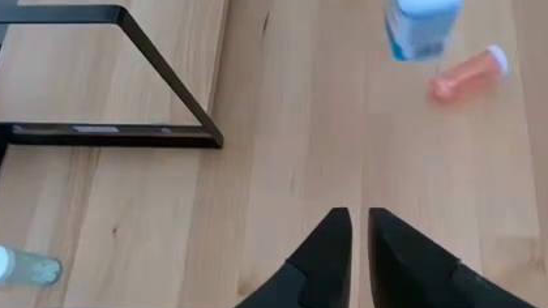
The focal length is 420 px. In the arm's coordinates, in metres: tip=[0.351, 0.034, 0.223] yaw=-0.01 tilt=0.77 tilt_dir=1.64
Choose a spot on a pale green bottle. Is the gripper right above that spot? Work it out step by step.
Pale green bottle: at (16, 268)
Spot straight below the gripper: (356, 301)
Error right in the picture: about -0.238 m
Error up in the picture: about 0.018 m
Picture right, in the arm's axes = (cos(yaw), sin(yaw)) = (cos(-0.01), sin(-0.01)) = (1.000, -0.010)
Picture up, in the arm's axes = (-sin(yaw), cos(yaw)) = (0.010, 1.000)
Move = error right * picture right + error up * picture up = -0.238 * (1.000, -0.010) + 0.018 * (0.010, 1.000) = (-0.238, 0.020) m
New position = tip + move = (0.351, 0.034) + (-0.238, 0.020) = (0.113, 0.054) m
Distance to move = sqrt((-0.238)^2 + 0.020^2) = 0.239 m
Lined up (within 0.02 m)? 0.239 >= 0.02, so no
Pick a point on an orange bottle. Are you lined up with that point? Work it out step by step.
Orange bottle: at (469, 72)
Spot straight below the gripper: (356, 301)
Error right in the picture: about 0.106 m
Error up in the picture: about 0.192 m
Picture right, in the arm's axes = (cos(yaw), sin(yaw)) = (cos(-0.01), sin(-0.01)) = (1.000, -0.010)
Picture up, in the arm's axes = (-sin(yaw), cos(yaw)) = (0.010, 1.000)
Move = error right * picture right + error up * picture up = 0.106 * (1.000, -0.010) + 0.192 * (0.010, 1.000) = (0.108, 0.191) m
New position = tip + move = (0.351, 0.034) + (0.108, 0.191) = (0.459, 0.225) m
Distance to move = sqrt(0.108^2 + 0.191^2) = 0.219 m
Lined up (within 0.02 m)? 0.219 >= 0.02, so no
